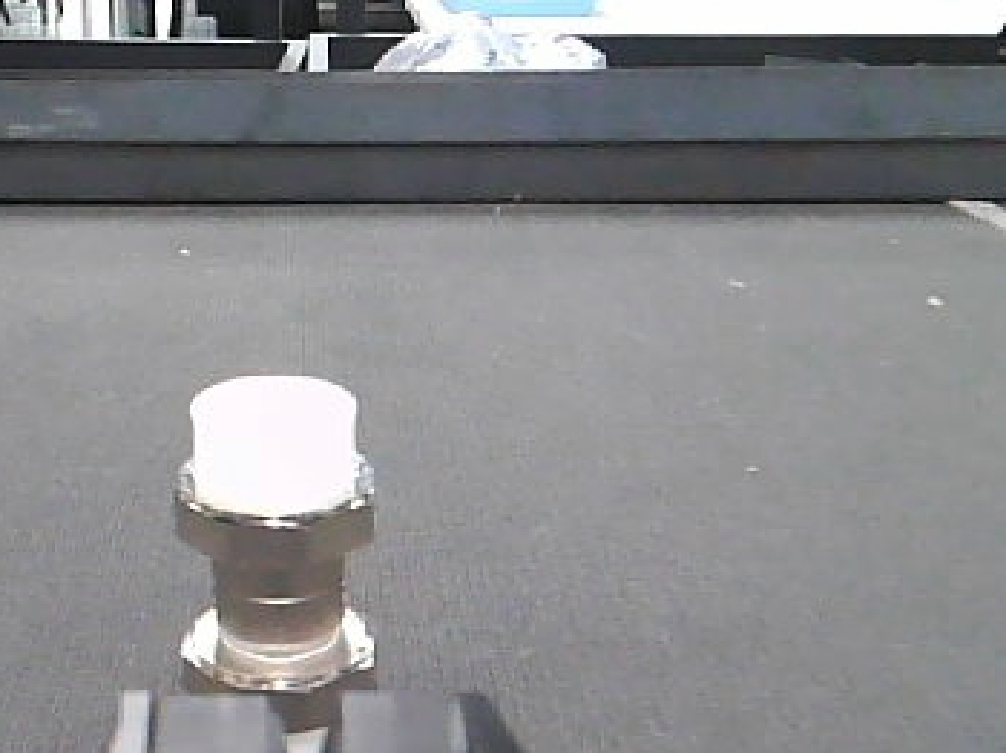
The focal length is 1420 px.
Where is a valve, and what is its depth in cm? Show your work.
Pixel: (274, 544)
Edge pixels: (179, 533), (372, 533)
Span in pixels = 372 − 179 = 193 px
Real span ≈ 4.4 cm
Depth = focal length × real span ÷ span in pixels = 1420 × 4.4 ÷ 193 = 32.4 cm
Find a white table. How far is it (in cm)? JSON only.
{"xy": [765, 7], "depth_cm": 224.6}
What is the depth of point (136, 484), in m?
0.519
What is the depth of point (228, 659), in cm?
32.2
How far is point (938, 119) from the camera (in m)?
0.944
